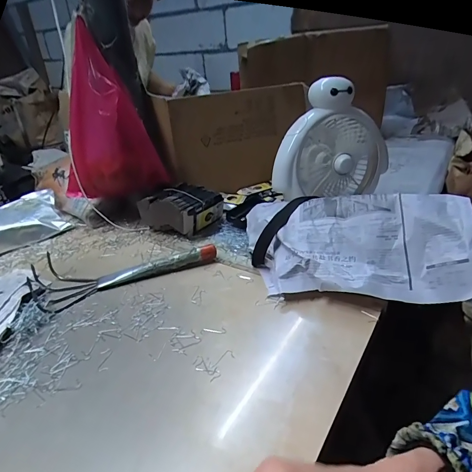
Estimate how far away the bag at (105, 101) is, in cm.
70.8
